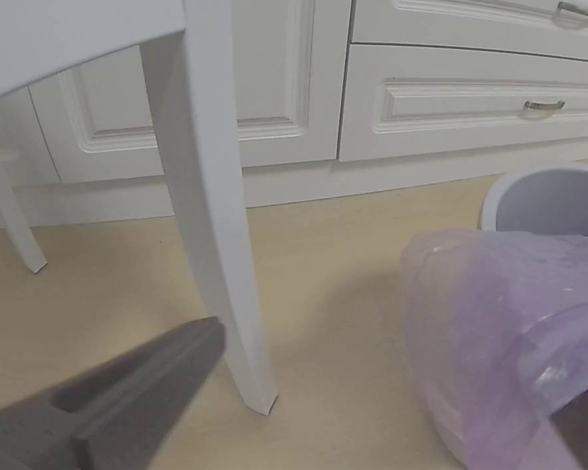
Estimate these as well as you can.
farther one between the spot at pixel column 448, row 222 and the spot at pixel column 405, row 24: the spot at pixel column 448, row 222
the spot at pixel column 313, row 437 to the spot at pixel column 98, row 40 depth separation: 0.255 m
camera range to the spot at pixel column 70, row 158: 0.425 m
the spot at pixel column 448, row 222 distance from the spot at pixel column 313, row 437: 0.384 m
